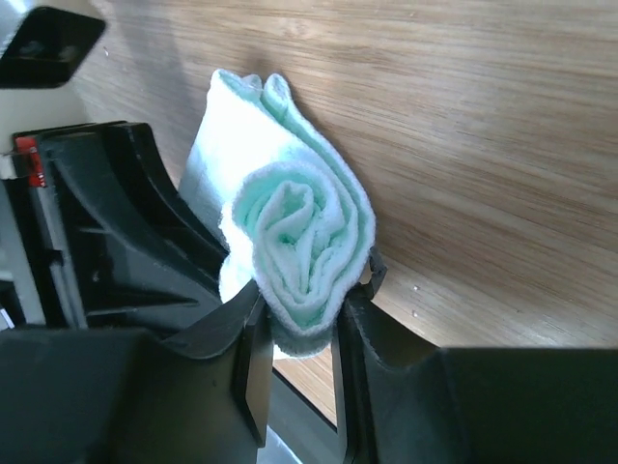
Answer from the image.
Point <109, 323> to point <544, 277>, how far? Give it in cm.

17.6 cm.

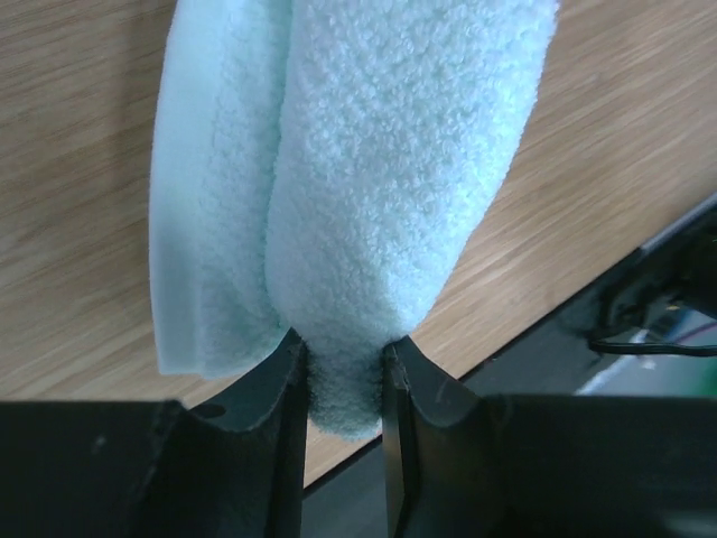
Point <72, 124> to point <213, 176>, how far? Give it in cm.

3.4 cm.

